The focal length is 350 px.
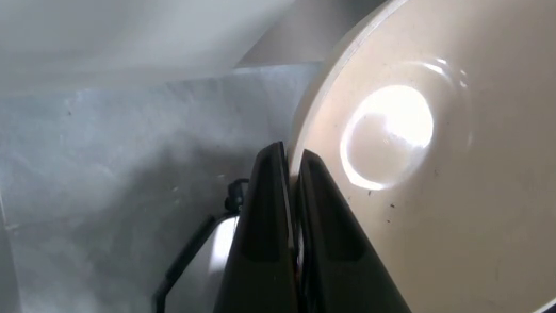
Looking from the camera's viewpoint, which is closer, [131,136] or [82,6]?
[82,6]

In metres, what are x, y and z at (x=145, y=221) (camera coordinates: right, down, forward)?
(-0.271, 0.133, 0.687)

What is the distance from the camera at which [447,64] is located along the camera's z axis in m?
0.153

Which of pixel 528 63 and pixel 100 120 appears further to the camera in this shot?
pixel 100 120

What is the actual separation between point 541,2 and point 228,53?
449 mm

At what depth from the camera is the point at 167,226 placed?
0.705 meters

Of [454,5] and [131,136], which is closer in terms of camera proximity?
[454,5]

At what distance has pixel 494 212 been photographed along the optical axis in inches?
6.41

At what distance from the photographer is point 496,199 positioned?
163mm

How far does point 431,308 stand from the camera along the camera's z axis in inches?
5.86

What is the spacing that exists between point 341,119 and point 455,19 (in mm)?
56

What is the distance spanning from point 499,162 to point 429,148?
30mm

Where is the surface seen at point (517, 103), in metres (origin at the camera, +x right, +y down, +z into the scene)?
(0.103, -0.023, 0.154)

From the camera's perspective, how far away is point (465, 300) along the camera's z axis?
149 mm

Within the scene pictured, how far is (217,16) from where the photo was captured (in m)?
0.387

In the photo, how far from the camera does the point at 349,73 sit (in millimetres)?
139

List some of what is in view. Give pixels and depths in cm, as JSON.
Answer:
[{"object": "bowl", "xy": [456, 180], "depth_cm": 16.9}]

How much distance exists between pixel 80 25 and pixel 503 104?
1.177 ft
